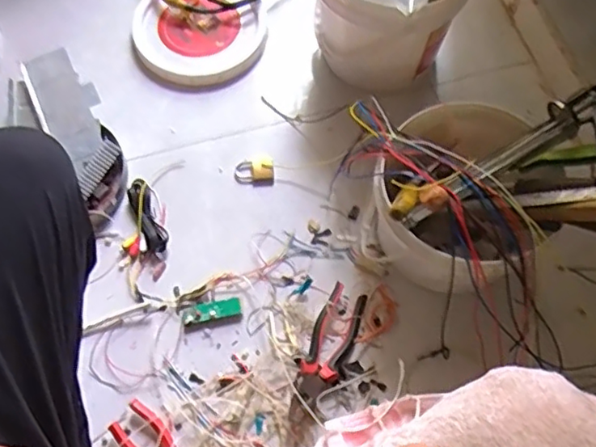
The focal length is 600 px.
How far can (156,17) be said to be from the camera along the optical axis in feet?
3.443

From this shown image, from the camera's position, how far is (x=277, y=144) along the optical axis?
0.948m

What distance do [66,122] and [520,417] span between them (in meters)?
0.785

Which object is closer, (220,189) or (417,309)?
(417,309)

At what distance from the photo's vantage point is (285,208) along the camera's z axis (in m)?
0.905

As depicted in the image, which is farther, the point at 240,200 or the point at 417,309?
the point at 240,200

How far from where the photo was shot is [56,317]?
1.521 ft

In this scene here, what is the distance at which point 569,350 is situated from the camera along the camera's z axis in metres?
0.785

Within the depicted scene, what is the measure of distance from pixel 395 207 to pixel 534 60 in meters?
0.496

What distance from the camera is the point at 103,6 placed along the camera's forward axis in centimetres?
113.0

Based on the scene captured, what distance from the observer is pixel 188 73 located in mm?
1024

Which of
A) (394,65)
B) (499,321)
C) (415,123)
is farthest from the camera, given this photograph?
(394,65)

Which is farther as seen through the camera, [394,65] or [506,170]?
[394,65]

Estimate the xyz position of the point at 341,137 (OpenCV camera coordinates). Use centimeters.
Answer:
(7.0, -13.7, 96.0)

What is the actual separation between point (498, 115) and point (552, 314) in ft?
0.906

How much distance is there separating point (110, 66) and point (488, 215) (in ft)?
2.144

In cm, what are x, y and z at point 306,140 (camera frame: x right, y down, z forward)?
(1.3, -13.1, 95.0)

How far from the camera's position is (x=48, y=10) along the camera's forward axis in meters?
1.050

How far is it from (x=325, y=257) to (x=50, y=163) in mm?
472

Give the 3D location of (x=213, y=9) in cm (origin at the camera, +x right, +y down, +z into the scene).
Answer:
(-14.5, -36.9, 103.9)

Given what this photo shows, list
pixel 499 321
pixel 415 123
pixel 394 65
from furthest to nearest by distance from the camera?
pixel 394 65
pixel 415 123
pixel 499 321

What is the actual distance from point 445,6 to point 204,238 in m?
0.475

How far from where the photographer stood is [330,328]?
829 mm
